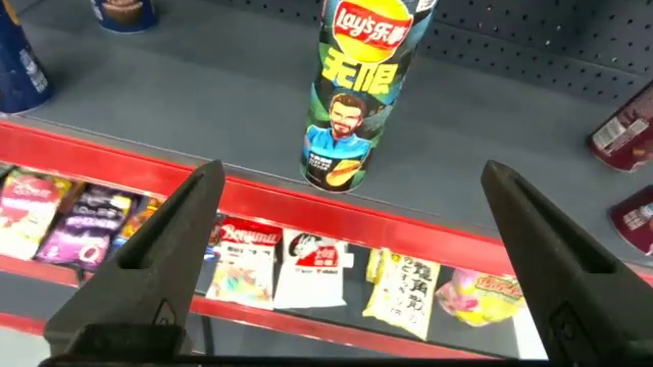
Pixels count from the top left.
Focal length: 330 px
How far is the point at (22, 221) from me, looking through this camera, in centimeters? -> About 65.5 centimeters.
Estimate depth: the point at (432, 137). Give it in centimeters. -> Approximately 39.7 centimeters.
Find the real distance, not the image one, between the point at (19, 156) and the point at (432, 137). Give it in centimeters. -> approx 42.4 centimeters
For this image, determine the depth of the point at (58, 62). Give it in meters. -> The point at (58, 62) sits about 0.371 meters away.
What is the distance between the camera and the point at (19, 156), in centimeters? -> The depth is 32.3 centimeters.
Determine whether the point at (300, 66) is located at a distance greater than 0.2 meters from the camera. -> yes
